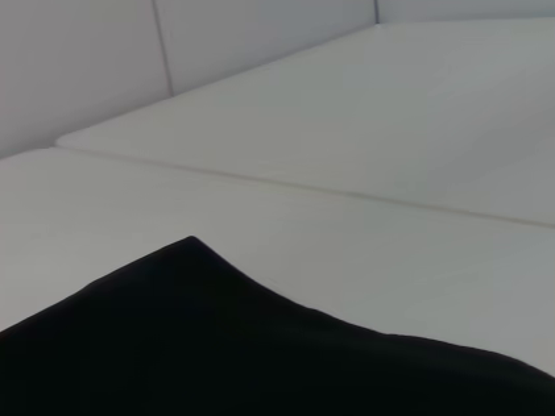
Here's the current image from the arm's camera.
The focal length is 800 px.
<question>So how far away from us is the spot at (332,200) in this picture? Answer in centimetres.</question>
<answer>Around 54.7 cm</answer>
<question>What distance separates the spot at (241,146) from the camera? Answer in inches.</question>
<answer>Around 28.1 in</answer>
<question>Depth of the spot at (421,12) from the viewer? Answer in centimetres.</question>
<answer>Around 114.7 cm</answer>
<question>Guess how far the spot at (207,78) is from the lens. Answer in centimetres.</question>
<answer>Around 100.0 cm</answer>
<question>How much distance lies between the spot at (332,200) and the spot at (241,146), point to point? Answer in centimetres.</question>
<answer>Around 18.8 cm</answer>
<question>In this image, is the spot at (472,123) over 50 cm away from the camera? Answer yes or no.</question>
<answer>Yes</answer>
